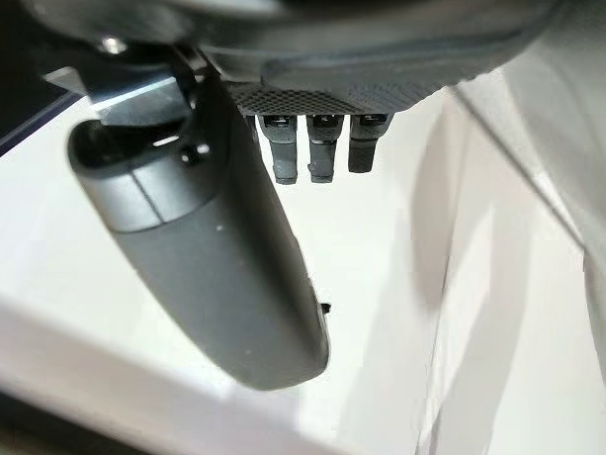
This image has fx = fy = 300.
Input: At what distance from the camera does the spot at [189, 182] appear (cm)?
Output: 5.3 cm
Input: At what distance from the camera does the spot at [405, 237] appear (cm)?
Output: 53.4 cm
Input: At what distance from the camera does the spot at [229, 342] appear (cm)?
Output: 7.2 cm
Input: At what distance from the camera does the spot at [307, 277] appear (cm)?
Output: 8.4 cm
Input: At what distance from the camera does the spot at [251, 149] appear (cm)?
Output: 6.4 cm
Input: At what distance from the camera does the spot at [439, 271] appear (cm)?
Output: 53.5 cm
